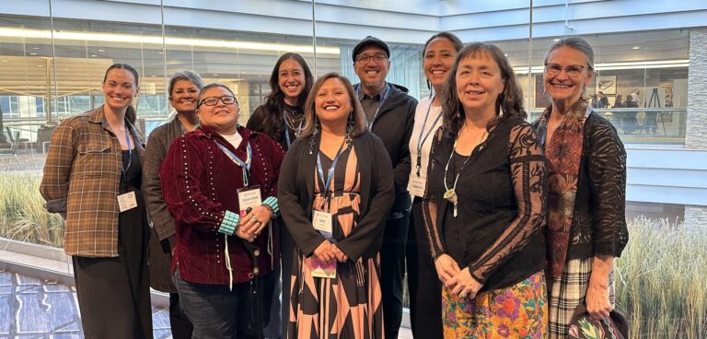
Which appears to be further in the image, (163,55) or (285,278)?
(163,55)

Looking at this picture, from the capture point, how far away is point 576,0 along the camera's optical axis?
2787mm

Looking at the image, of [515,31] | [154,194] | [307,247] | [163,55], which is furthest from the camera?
[163,55]

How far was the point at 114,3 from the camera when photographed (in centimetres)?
476

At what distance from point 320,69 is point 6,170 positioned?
425cm

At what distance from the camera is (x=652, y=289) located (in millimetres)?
2842

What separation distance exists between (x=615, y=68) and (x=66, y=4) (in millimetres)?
4924

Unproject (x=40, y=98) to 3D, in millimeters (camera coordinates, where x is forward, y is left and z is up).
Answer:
(5125, 3318, 757)

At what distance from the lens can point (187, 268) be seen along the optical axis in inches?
82.8

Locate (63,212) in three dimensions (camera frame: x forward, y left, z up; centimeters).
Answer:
(256, 154, -23)

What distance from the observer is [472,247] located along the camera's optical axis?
1668 millimetres

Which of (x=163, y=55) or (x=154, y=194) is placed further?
(x=163, y=55)

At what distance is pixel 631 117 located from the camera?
107 inches

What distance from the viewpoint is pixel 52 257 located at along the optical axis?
525 centimetres

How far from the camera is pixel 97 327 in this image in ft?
8.54

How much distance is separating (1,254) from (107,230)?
4010 mm

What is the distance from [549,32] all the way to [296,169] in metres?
1.81

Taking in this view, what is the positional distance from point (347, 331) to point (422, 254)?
0.47 meters

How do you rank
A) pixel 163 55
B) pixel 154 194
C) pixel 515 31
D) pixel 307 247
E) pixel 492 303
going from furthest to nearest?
pixel 163 55, pixel 515 31, pixel 154 194, pixel 307 247, pixel 492 303

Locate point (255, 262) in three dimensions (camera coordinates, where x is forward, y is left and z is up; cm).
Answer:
(218, 44, -42)

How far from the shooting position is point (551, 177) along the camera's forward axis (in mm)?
1743

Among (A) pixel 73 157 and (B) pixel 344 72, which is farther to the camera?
(B) pixel 344 72

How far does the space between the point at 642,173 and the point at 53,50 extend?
5.28m
